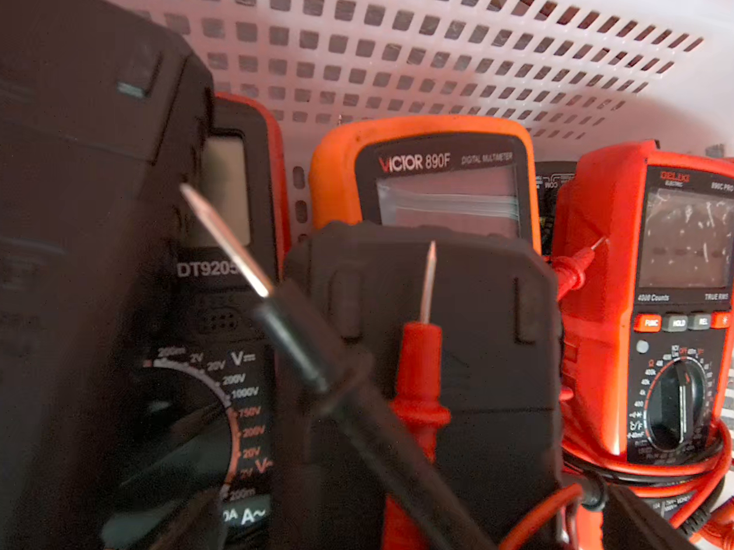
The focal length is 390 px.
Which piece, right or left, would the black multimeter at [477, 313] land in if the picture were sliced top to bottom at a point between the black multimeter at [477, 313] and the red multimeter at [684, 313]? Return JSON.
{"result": "left"}

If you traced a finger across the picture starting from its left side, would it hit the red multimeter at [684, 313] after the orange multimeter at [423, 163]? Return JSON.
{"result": "yes"}

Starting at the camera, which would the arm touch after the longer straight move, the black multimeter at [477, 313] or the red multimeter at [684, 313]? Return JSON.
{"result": "the red multimeter"}

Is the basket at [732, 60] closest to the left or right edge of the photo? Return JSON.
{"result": "right"}

